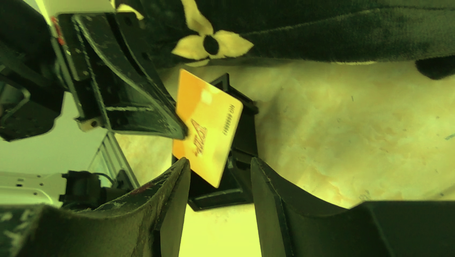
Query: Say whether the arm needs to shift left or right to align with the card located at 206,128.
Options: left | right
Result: left
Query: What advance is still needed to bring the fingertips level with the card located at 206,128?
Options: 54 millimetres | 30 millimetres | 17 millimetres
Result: 30 millimetres
